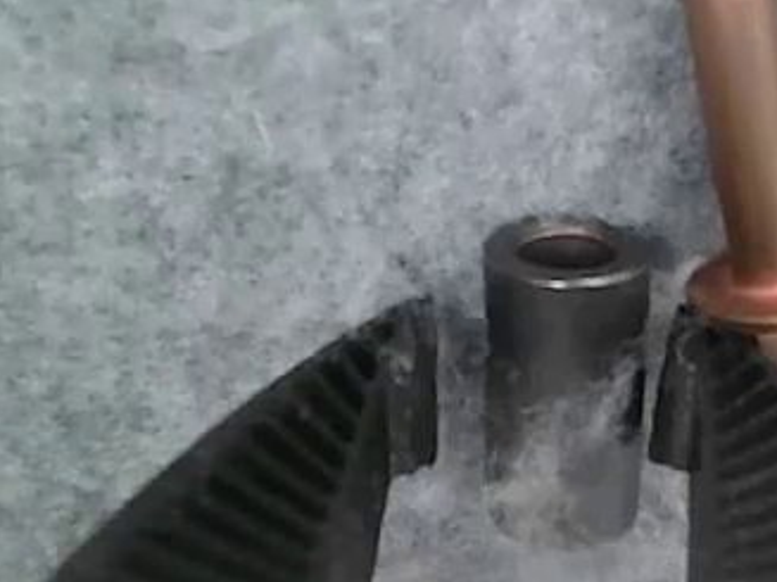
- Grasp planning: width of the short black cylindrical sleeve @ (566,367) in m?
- 0.017m.
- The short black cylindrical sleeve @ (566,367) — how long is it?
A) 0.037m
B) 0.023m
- A
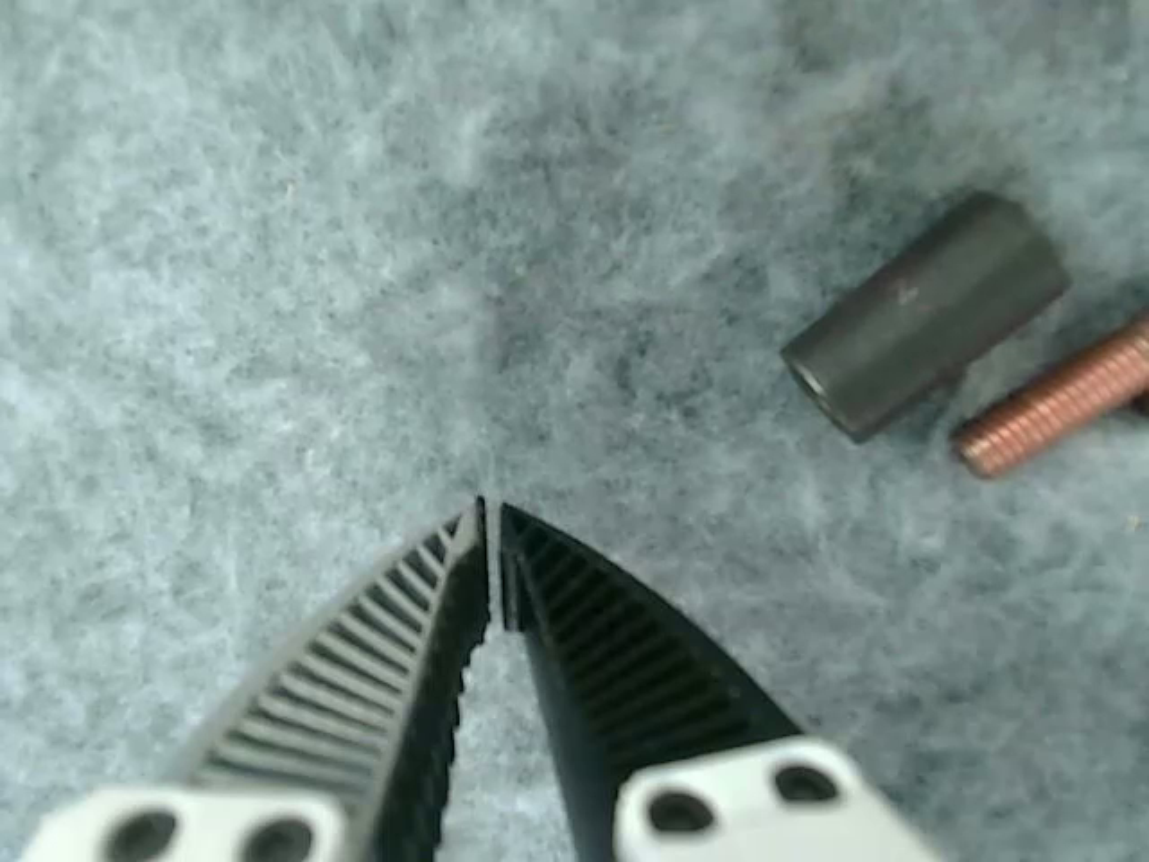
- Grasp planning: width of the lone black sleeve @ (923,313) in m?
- 0.017m.
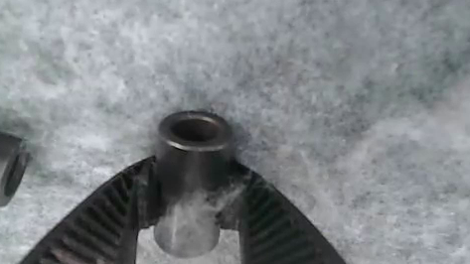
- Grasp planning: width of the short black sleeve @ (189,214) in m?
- 0.021m.
